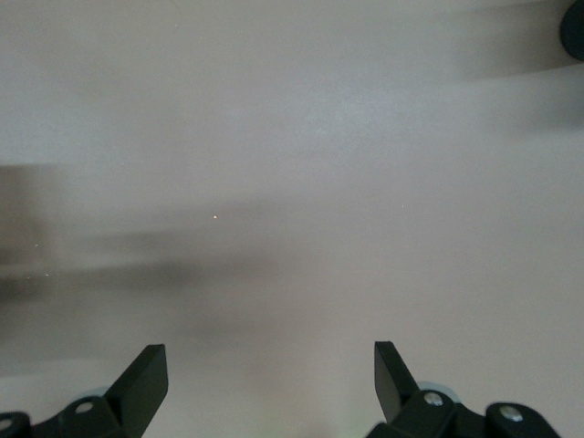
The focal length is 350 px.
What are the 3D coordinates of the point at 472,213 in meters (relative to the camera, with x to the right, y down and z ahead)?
(0.293, -0.012, 0.579)

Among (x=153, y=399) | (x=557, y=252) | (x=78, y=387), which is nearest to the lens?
(x=153, y=399)

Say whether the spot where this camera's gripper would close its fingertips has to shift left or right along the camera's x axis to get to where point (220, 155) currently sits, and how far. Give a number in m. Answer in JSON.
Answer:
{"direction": "left", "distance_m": 0.108}

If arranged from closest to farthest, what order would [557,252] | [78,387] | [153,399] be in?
[153,399] → [557,252] → [78,387]

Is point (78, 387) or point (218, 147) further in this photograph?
point (78, 387)

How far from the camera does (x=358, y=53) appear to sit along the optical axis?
1.759 ft

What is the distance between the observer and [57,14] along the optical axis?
1.739ft

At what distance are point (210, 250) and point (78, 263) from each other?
230 mm

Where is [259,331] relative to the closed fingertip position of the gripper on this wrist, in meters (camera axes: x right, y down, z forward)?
(-0.050, 0.136, 0.455)

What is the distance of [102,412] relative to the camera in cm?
10.7

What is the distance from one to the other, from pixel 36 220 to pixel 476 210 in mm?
733

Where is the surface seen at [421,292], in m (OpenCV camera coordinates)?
(0.217, 0.124, 0.604)

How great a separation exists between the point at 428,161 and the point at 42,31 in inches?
24.81

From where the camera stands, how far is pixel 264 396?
0.642 metres

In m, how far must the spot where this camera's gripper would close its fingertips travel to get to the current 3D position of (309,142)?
0.439

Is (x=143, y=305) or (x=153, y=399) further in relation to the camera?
(x=143, y=305)

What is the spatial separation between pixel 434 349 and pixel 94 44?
0.752 meters

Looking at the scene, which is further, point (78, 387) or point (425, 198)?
point (78, 387)

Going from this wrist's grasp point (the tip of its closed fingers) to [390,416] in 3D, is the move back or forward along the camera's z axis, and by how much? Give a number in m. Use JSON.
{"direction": "back", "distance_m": 0.074}

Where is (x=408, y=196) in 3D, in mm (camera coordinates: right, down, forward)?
(186, -39, 575)

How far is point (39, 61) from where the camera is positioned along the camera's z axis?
54.2 cm

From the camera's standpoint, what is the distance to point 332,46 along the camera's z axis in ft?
1.754

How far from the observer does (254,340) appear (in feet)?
2.041

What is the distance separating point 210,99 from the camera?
0.550 metres

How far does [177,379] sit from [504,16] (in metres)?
0.801

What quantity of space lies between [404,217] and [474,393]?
0.357 metres

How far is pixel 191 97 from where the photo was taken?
1.805ft
